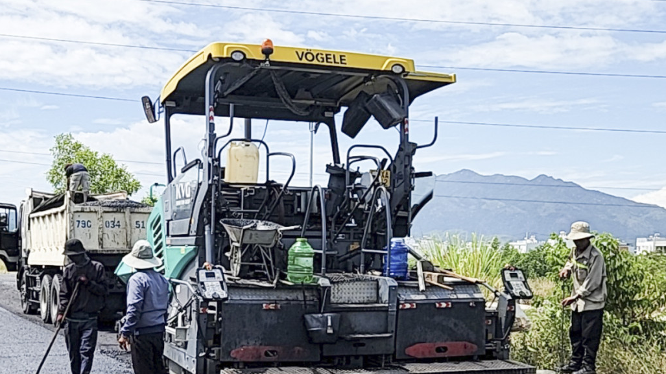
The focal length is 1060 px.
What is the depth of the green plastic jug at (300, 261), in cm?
894.5
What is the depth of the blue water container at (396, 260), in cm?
968.8
